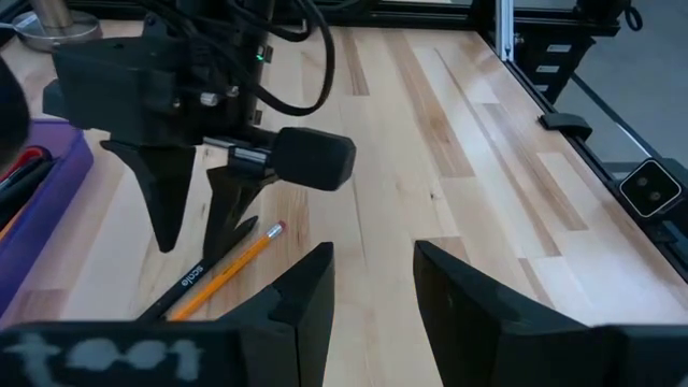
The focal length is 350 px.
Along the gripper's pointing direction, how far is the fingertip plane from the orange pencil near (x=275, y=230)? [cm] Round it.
17
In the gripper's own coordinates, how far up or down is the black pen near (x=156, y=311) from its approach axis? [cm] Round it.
down: 10
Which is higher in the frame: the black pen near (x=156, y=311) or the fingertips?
the fingertips
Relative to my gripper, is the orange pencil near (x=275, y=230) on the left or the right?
left
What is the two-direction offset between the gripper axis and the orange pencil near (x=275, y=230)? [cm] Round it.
left: 7, then down: 7
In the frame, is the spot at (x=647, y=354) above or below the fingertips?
below
